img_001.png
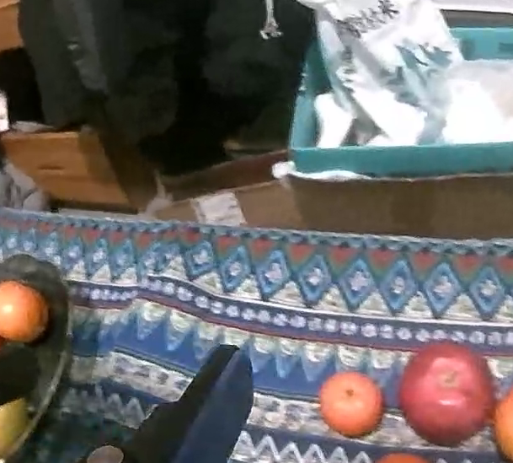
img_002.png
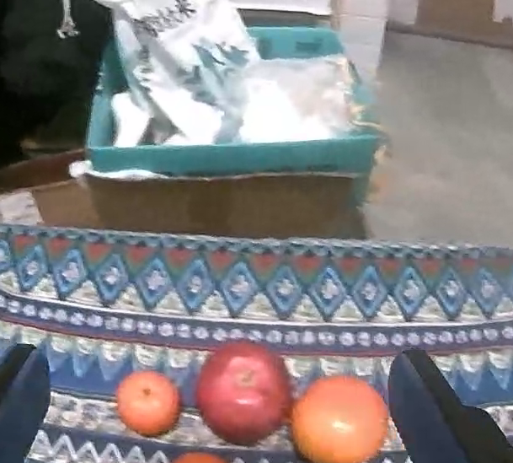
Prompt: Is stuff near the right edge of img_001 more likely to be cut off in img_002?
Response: no

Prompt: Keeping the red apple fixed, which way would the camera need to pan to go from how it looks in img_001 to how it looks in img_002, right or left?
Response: right

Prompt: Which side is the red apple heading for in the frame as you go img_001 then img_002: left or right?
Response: left

